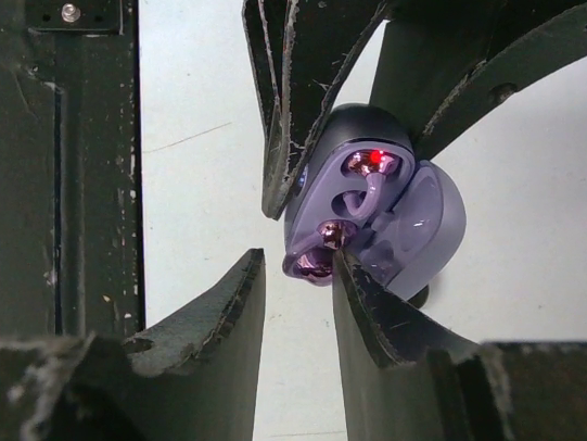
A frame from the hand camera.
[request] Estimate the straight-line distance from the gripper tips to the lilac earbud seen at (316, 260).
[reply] 0.8 cm
